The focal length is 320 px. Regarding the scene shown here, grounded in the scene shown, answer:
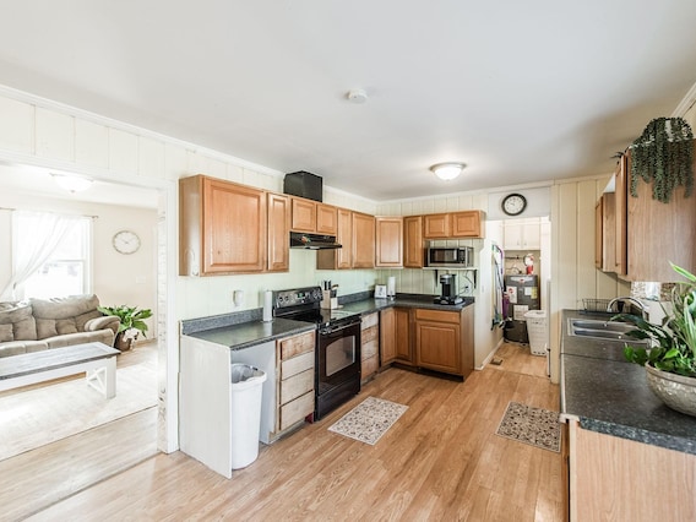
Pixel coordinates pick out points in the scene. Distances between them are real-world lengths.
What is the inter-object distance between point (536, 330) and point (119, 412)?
18.3 ft

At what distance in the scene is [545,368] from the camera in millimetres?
4404

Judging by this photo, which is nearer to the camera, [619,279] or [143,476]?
[143,476]

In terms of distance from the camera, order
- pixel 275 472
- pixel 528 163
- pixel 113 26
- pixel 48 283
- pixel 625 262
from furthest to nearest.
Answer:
pixel 48 283 > pixel 528 163 > pixel 275 472 > pixel 625 262 > pixel 113 26

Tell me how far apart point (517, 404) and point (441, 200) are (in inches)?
110

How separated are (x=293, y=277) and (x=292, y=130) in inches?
70.7

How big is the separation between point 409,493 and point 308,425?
1.14m

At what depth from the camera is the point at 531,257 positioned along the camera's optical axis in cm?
581

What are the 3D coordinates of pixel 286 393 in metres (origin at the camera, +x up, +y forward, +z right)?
(-1.11, 2.68, -0.51)

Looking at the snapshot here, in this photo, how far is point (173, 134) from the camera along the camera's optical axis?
8.10 feet

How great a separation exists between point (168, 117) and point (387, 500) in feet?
9.47

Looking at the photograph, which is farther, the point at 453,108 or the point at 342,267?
the point at 342,267

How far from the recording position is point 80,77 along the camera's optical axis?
1693 mm

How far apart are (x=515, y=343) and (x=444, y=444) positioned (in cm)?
376

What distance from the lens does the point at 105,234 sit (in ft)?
18.4

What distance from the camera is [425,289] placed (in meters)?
4.83

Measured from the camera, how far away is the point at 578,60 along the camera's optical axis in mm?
1509

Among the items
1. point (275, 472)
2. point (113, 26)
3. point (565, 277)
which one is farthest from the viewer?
point (565, 277)

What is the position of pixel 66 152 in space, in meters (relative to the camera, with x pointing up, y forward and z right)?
(0.68, 2.04, -1.77)

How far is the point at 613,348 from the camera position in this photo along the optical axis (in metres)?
2.10

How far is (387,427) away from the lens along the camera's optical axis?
290 centimetres

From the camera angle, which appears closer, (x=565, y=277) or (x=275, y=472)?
(x=275, y=472)

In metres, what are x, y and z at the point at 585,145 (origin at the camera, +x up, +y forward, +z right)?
(0.96, 2.63, 1.96)
